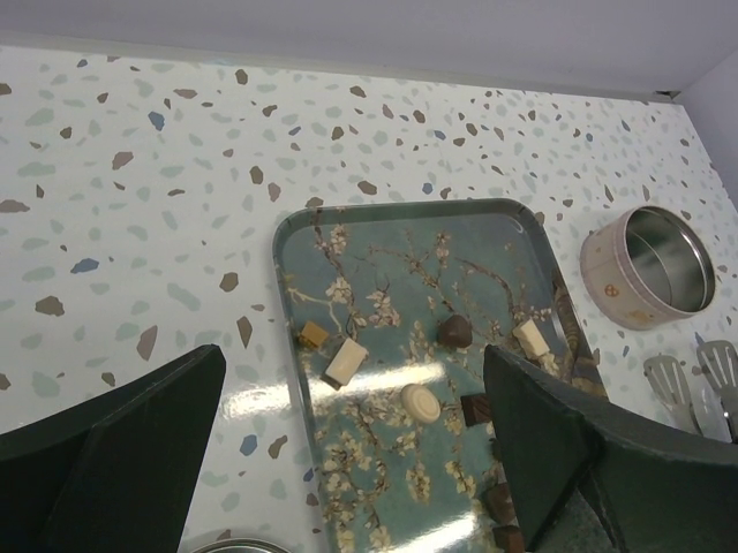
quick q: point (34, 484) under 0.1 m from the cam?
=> Yep
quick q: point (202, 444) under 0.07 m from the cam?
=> Nope
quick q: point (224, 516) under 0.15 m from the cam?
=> Nope
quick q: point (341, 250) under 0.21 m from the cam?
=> Nope
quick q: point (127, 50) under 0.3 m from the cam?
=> Nope
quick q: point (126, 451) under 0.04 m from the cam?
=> Nope
